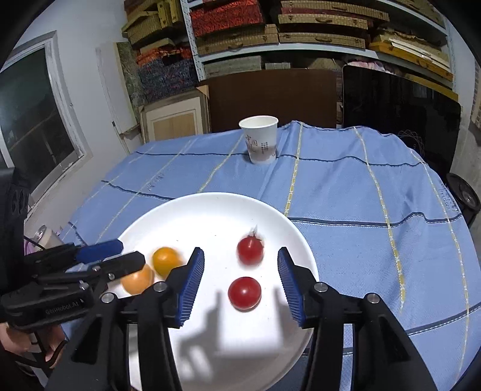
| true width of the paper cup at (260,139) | 61 mm. |
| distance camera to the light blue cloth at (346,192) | 261 mm. |
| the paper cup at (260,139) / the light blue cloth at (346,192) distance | 174 mm. |
